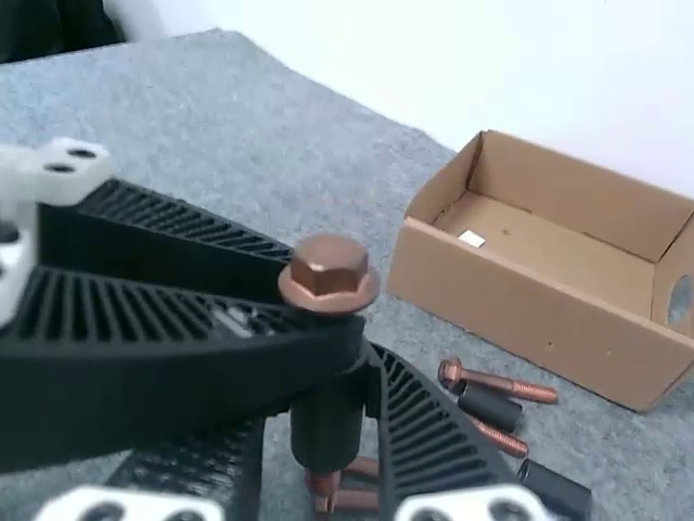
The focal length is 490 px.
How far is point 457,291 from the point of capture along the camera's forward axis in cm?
32.7

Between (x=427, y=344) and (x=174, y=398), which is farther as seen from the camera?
(x=427, y=344)

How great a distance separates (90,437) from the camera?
73mm

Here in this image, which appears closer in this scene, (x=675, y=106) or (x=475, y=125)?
(x=675, y=106)

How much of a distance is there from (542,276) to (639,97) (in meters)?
0.225

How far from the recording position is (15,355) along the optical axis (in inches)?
2.50

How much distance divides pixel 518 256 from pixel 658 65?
0.612ft

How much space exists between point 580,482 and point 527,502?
9.35 inches

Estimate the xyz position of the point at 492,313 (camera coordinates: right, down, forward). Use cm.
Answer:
(8.9, 3.5, 32.2)

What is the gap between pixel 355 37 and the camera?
57.3 cm

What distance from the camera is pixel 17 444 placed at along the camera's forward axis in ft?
0.216

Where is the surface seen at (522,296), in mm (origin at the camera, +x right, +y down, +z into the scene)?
(102, 22, 303)

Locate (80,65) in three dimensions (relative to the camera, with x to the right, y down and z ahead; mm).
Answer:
(-329, -232, 583)

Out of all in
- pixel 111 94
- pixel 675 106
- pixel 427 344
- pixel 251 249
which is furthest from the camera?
pixel 111 94

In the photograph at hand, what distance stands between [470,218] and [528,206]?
0.063 m

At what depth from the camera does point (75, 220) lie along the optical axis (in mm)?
99

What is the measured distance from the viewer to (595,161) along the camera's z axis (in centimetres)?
45.6

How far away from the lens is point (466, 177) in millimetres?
461

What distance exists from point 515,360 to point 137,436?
0.966 ft

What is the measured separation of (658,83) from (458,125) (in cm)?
19.2

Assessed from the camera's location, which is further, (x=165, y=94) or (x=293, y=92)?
(x=293, y=92)

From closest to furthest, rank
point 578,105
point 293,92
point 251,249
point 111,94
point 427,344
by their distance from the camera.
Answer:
point 251,249, point 427,344, point 578,105, point 111,94, point 293,92

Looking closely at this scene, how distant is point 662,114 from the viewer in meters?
0.406
